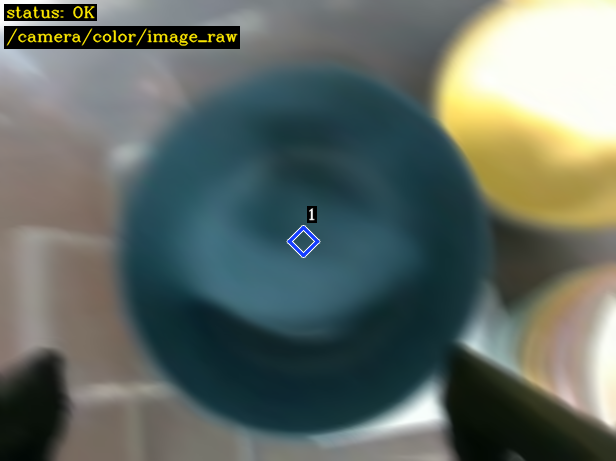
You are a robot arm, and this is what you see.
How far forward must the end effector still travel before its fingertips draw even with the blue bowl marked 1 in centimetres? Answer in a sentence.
It's 15.5 cm.
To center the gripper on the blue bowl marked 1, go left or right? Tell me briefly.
Right for the blue bowl marked 1.
